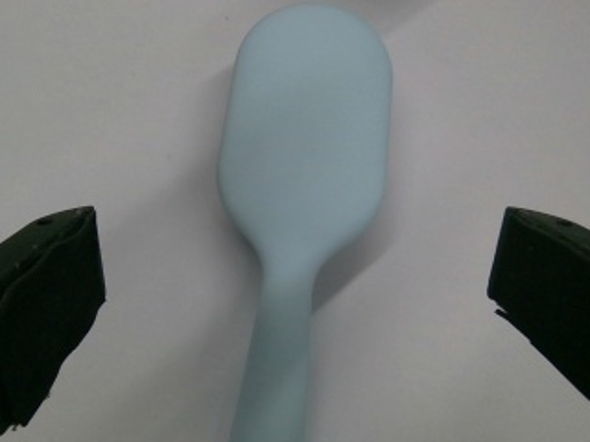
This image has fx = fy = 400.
- Is pixel (533, 371) at less than 10 cm from the camera? Reply YES or NO.
- NO
- Would you say pixel (63, 291) or pixel (299, 140) is farther from the camera?
- pixel (299, 140)
- Need depth of pixel (159, 23) from the camera.
- 23 cm
- Work out how far pixel (240, 35) is from the camera's viewpoint.
- 23 cm
- If I'm looking through this camera, how far away is pixel (270, 30)?
- 18 cm
- Guess how far pixel (188, 240) is from the lens.
- 19 cm
- What is the direct line distance between pixel (240, 35) and pixel (159, 23)?
- 5 cm
